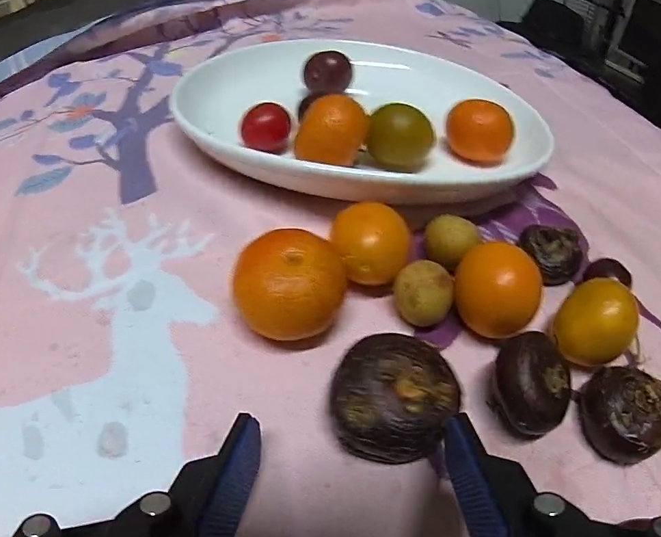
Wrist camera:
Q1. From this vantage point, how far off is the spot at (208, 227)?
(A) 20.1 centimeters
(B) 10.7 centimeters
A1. A

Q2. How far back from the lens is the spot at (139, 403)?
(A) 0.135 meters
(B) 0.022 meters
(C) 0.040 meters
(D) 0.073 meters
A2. A

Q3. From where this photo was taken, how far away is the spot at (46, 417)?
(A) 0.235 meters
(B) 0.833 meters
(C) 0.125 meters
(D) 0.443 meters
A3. C

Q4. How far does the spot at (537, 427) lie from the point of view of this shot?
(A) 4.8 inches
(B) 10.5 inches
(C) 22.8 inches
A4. A

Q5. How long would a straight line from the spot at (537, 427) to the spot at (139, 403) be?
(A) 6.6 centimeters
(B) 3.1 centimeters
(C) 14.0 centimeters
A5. C

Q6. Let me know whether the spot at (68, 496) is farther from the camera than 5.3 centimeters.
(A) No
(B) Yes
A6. B

